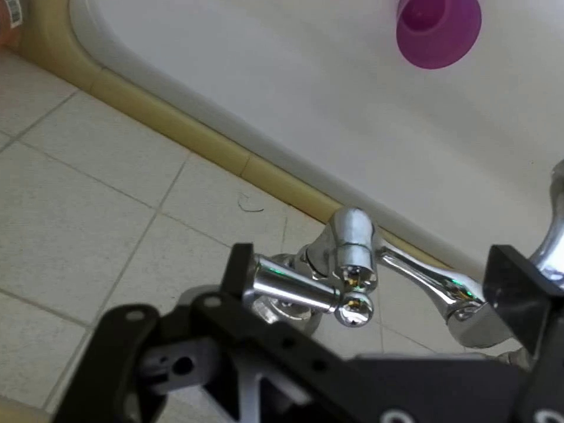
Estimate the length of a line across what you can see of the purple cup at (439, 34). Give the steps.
Actual size: about 7.5 cm
Endpoints: (396, 34), (478, 34)
Size in pixels = 478 - 396 = 82 px
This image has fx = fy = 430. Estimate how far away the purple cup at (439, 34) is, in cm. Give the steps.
Depth = focal length * actual size / size in pixels = 430 * 7.5 / 82 = 39.3 cm
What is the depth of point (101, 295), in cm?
26.7
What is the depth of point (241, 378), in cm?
9.6
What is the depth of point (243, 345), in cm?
9.2
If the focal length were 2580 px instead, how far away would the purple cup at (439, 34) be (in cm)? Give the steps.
Depth = focal length * actual size / size in pixels = 2580 * 7.5 / 82 = 236.0 cm
